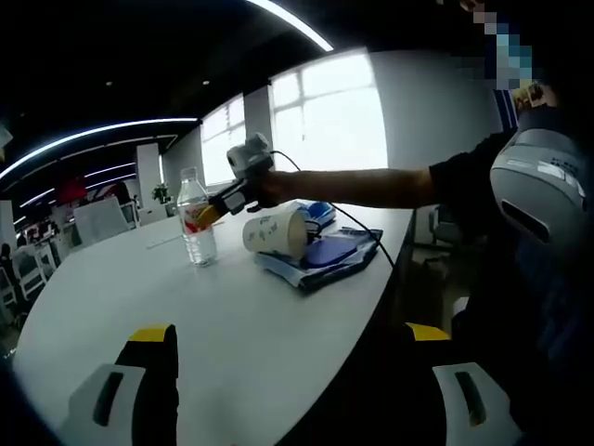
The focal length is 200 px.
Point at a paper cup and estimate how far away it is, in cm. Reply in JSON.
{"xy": [273, 234], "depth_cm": 27.2}
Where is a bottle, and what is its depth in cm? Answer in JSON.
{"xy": [192, 200], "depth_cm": 30.0}
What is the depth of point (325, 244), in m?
0.35
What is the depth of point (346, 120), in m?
2.23
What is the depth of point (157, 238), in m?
0.58
